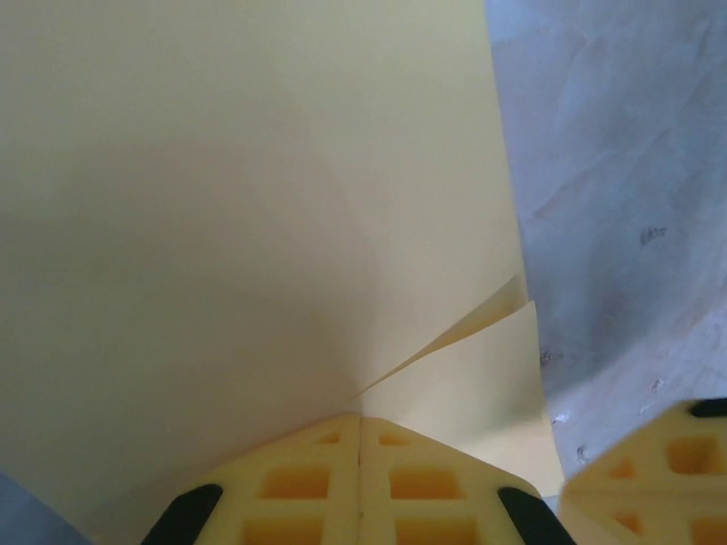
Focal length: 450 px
the surface at (345, 24) distance to camera = 0.068 m
closer to viewer the surface at (336, 428) vs the surface at (620, 124) = the surface at (336, 428)
the surface at (172, 483) distance from lens = 0.075 m
the surface at (47, 501) distance from lens = 0.065 m
